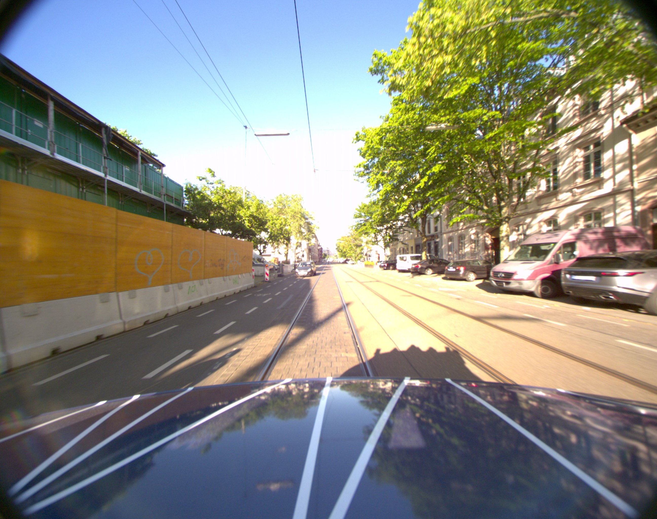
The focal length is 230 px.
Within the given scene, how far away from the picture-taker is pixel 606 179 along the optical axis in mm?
11560

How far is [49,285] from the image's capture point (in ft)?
14.1

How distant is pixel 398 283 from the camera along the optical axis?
14942 millimetres

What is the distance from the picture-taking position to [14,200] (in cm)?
378

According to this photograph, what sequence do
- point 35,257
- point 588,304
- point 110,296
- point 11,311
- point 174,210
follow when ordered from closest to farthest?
1. point 11,311
2. point 35,257
3. point 110,296
4. point 588,304
5. point 174,210

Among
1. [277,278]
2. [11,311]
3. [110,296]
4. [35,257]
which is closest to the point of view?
[11,311]

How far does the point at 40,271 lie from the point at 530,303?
1315 centimetres

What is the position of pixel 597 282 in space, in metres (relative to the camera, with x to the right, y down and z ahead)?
(7.31, 0.56, 6.30)

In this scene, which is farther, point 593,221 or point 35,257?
point 593,221

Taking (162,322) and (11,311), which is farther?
(162,322)

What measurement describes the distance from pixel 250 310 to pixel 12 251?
5.44 m

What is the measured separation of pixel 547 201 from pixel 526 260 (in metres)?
8.86

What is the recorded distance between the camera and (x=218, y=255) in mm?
10851

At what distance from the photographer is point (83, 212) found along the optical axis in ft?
15.9

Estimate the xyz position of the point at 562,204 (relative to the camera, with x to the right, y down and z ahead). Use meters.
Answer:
(13.79, -3.39, 13.67)

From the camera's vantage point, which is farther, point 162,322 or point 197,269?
point 197,269

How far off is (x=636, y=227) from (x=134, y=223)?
672 inches

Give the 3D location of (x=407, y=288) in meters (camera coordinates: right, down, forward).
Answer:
(4.21, 1.43, 12.49)

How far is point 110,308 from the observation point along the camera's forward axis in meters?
5.44

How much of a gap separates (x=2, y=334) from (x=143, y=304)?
9.11 feet

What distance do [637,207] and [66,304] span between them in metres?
20.2

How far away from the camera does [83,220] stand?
4855 millimetres

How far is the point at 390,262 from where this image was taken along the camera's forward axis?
3269 centimetres
